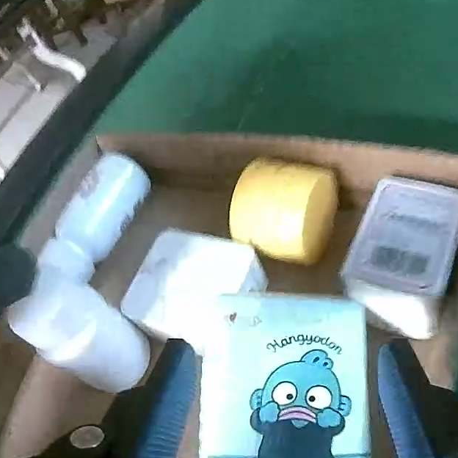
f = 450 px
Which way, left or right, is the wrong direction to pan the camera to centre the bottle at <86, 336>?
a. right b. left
a
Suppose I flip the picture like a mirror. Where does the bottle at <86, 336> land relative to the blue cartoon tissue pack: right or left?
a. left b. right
b
